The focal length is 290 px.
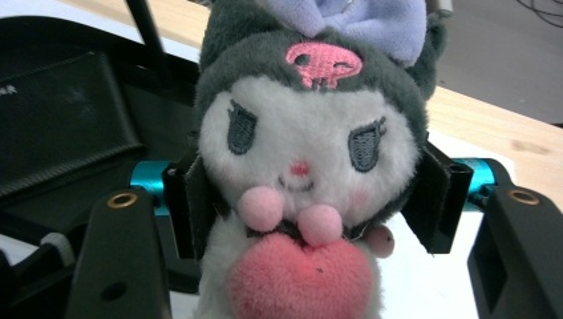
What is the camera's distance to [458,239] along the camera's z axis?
0.229 m

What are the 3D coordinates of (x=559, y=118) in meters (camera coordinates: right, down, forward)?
(1.181, -0.170, 1.217)

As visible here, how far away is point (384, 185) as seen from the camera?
7.9 cm

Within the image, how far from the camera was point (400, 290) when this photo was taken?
206 mm

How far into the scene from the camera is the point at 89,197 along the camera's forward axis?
20.2 cm

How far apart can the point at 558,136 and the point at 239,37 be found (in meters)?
0.391

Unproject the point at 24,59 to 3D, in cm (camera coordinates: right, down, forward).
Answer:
(-21.2, -8.2, 23.7)

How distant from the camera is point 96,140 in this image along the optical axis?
20.1 centimetres

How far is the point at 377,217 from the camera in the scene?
0.274 feet

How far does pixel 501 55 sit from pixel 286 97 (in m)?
1.668

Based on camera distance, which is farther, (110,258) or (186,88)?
(186,88)

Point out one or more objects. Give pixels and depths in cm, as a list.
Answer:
- clamped plush toy (308, 153): 7.4 cm

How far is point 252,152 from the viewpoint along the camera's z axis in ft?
0.252

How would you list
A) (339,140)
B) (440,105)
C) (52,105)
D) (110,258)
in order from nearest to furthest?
(110,258)
(339,140)
(52,105)
(440,105)

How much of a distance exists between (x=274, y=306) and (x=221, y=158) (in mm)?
39

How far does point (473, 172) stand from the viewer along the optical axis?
7.8cm

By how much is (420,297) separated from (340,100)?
19.4 centimetres

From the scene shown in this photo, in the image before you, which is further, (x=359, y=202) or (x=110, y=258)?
(x=359, y=202)
